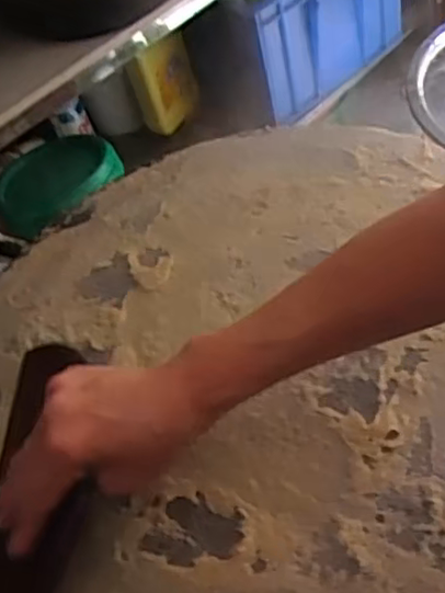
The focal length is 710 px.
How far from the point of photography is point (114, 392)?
402 mm

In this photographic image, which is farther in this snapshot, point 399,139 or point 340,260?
point 399,139

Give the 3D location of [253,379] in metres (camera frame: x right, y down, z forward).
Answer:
(0.018, 0.047, 0.393)

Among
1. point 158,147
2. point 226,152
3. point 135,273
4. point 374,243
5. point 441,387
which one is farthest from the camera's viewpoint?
point 158,147

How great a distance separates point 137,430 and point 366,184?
0.320 metres

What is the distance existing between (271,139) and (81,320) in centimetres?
25.0

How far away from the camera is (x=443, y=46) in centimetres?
85.2

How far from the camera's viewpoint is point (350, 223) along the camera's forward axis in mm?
570

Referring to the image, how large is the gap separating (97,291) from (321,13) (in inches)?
30.93

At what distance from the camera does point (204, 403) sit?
0.395 metres

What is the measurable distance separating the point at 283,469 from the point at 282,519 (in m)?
0.032

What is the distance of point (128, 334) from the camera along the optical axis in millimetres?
544

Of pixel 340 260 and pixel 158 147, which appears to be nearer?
pixel 340 260

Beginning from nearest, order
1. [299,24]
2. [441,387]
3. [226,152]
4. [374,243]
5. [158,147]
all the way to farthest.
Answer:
[374,243] < [441,387] < [226,152] < [299,24] < [158,147]

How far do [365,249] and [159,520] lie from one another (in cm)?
21.0

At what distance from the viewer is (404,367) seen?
1.543ft

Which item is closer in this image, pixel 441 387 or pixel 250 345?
pixel 250 345

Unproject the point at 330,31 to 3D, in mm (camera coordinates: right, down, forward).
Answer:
(187, -451, 1198)

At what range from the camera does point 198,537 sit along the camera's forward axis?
430mm

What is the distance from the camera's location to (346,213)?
0.580 metres

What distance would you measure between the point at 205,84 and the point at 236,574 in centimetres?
101.2

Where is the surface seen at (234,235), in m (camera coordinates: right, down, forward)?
(0.011, -0.051, 0.591)

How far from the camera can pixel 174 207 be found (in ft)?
2.085
